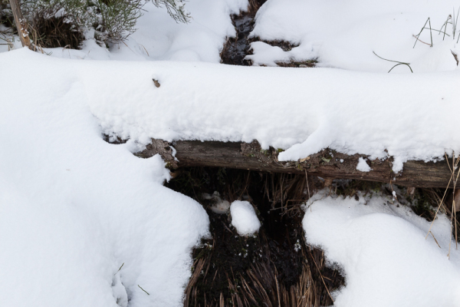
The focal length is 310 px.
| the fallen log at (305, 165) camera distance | 1.31 m. |
